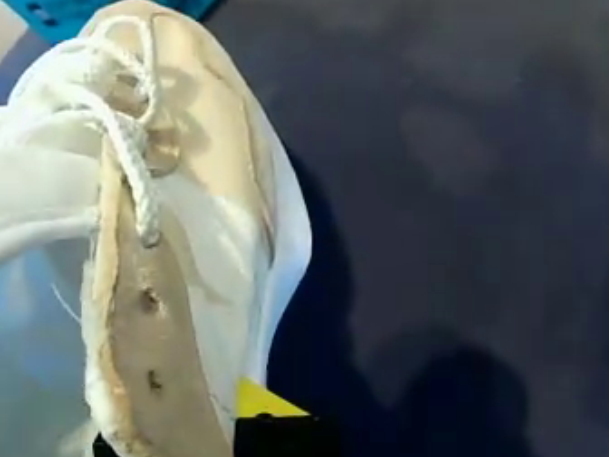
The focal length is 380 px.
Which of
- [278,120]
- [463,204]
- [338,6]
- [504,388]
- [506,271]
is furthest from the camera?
[338,6]

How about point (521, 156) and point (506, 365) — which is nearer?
point (506, 365)

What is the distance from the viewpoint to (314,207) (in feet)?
0.767

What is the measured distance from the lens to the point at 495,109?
8.78 inches

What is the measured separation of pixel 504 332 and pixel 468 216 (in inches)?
2.63

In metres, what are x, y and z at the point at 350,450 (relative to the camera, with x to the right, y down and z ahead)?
(0.029, 0.114, 0.174)

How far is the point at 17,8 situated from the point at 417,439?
697 millimetres

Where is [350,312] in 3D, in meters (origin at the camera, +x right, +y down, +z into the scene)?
(0.026, 0.045, 0.204)

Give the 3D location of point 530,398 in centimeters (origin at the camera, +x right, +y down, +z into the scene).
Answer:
(12.2, 8.4, 15.9)

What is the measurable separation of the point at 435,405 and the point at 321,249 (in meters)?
0.109

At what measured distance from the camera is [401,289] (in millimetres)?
201

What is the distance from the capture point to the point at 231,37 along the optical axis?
322mm

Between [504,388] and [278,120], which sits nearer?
[504,388]

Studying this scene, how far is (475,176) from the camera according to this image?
21.1 cm

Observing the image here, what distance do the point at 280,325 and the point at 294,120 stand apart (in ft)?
0.460

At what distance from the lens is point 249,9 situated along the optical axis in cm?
33.2

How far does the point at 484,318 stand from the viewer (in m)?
0.182

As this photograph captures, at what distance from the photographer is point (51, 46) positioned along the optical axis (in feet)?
1.556

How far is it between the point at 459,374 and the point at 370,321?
0.187 ft

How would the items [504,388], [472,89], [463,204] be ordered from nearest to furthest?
[504,388] → [463,204] → [472,89]

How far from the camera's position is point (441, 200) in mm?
213

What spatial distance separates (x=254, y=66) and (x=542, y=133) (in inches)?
8.93

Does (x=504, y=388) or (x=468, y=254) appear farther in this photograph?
(x=468, y=254)
